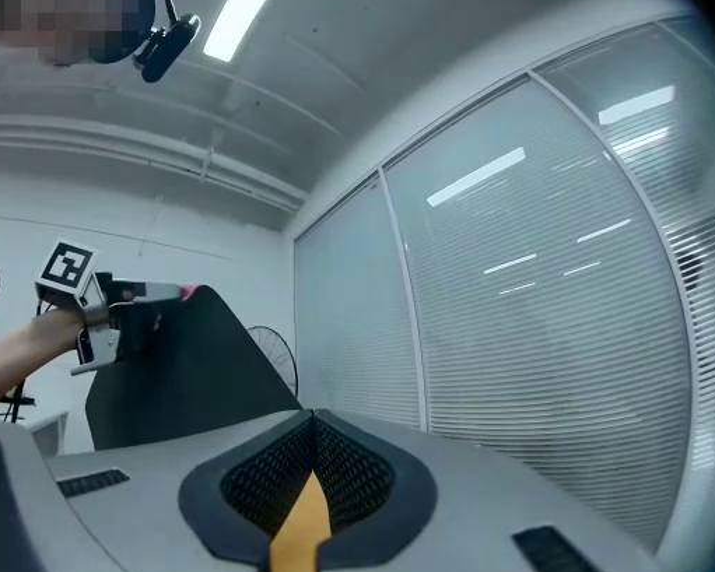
(1) For the log: distance between the spot at pixel column 228, row 258 and the spot at pixel column 281, row 127? I need it in metres.
Solution: 1.48
(2) What's the distance from my viewpoint to the spot at pixel column 482, row 353? I need it in metres.
Solution: 0.76
(3) At what distance from the camera does the spot at pixel column 248, row 291 appear? I need it in metres.
Solution: 1.56
